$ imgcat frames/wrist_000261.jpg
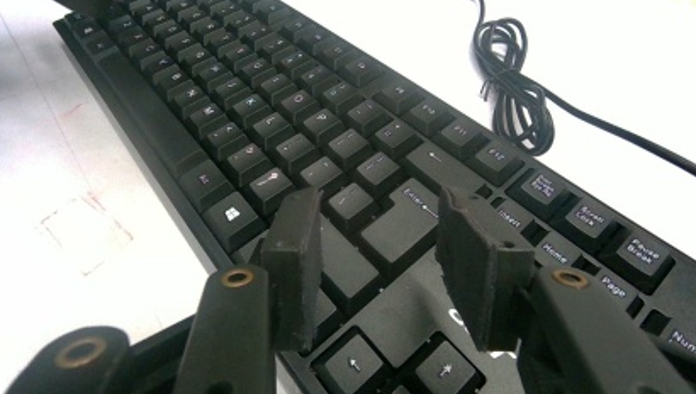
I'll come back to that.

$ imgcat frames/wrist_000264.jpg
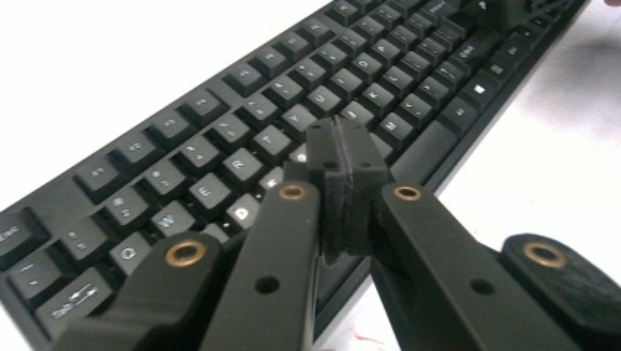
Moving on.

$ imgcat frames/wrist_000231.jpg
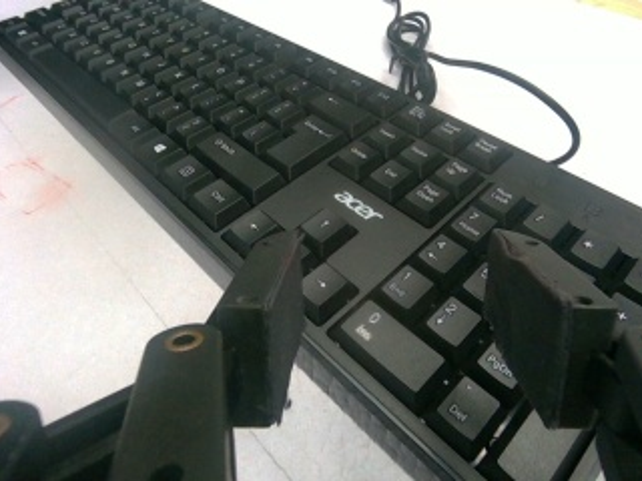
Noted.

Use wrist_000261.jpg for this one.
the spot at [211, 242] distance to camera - 5.6 inches
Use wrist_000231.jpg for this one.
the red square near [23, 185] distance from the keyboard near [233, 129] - 4.3 inches
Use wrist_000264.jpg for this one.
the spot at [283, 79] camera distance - 6.7 inches
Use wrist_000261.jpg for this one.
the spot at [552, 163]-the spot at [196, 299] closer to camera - the spot at [196, 299]
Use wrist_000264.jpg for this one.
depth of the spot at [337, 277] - 5.0 inches
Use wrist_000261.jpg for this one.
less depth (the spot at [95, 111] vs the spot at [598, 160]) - the spot at [598, 160]
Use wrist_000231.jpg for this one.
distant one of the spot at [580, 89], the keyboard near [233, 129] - the spot at [580, 89]
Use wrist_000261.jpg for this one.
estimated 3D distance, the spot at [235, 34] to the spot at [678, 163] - 8.8 inches
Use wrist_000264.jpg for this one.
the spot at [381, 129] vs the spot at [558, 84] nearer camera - the spot at [381, 129]
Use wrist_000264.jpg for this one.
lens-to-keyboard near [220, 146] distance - 6.0 inches
